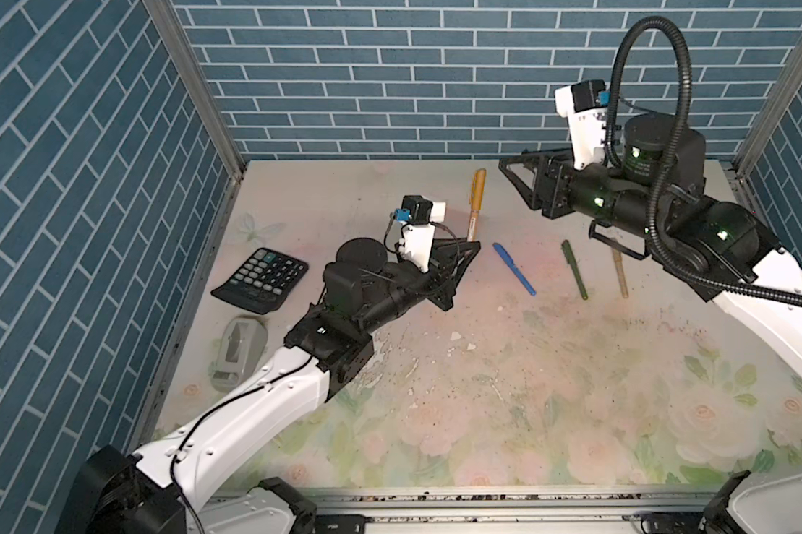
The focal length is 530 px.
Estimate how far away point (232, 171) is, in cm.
125.4
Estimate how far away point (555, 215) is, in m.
0.573
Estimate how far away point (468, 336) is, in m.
0.966
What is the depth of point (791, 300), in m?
0.429
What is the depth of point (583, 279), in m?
1.037
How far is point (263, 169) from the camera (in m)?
1.234
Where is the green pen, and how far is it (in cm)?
(568, 253), 107.3 cm
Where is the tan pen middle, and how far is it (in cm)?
(616, 248), 55.0 cm
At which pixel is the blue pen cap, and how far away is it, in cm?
(502, 252), 107.8 cm
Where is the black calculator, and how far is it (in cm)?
(262, 283), 100.7 cm
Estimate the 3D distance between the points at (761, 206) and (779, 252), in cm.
85.2
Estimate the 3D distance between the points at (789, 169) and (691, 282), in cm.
80.7
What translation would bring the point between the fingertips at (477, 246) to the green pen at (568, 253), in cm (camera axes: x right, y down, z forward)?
18.8, 3.5, 32.6
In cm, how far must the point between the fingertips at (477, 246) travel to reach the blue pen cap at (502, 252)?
33.7
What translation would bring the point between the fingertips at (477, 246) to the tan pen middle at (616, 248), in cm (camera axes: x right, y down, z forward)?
14.1, -0.9, -19.7
